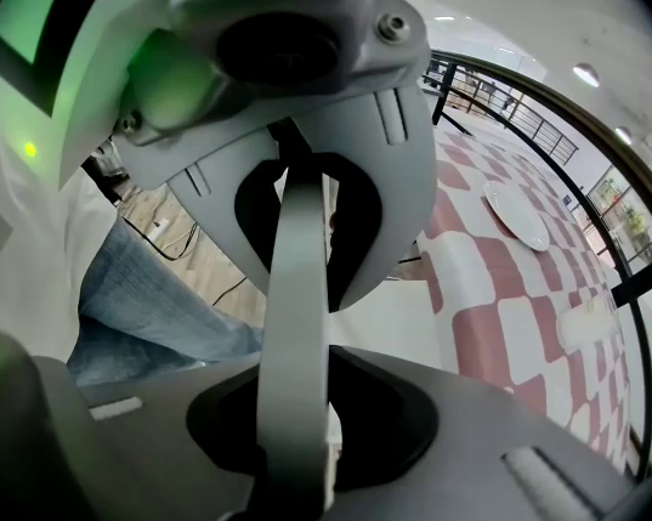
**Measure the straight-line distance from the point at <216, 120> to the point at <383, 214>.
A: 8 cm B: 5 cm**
A

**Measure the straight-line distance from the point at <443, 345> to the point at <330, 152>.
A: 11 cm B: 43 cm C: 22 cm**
C

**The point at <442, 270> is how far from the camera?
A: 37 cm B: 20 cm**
B

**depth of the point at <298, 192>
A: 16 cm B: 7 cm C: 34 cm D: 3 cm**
B

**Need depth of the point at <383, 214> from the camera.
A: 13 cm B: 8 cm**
B

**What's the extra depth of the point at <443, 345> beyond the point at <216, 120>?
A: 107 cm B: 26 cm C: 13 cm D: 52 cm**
C

